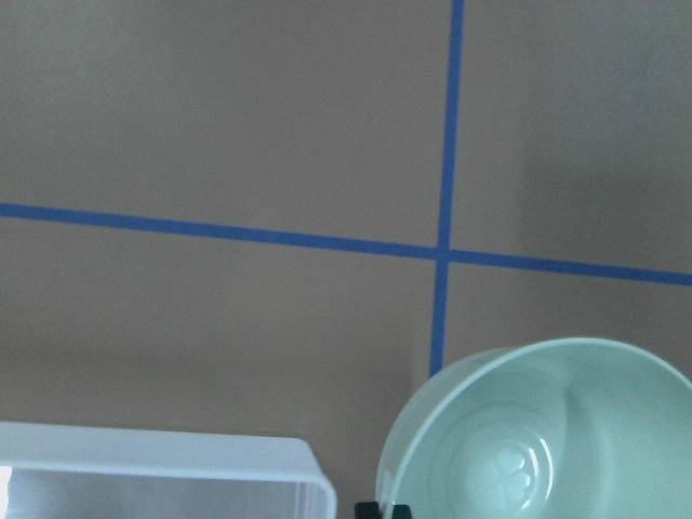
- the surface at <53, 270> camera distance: 36.2 cm
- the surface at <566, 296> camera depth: 40.2 cm
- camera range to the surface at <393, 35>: 39.7 cm
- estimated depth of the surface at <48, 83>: 36.8 cm
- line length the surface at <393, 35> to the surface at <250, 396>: 30.0 cm
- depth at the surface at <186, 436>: 35.2 cm
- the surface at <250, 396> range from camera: 37.3 cm
